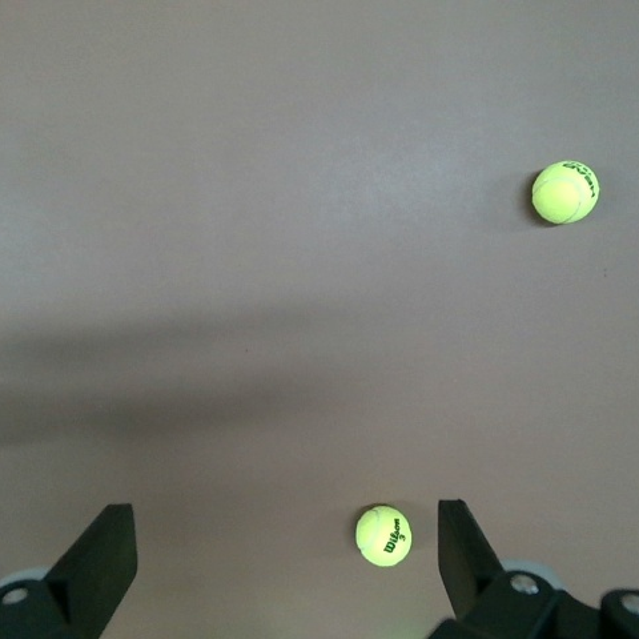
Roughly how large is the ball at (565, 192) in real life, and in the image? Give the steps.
True size ≈ 6.6 cm
Edges: (533, 192), (598, 192)
Size in the image = 598 − 533 = 65 px
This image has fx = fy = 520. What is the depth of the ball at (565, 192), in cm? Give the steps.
Depth = focal length × true size / size in the image = 520 × 6.6 / 65 = 52.8 cm
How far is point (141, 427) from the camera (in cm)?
65.0
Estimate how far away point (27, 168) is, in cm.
59.9
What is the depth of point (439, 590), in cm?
68.1
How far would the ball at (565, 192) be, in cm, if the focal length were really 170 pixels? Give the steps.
Depth = focal length × true size / size in the image = 170 × 6.6 / 65 = 17.3 cm
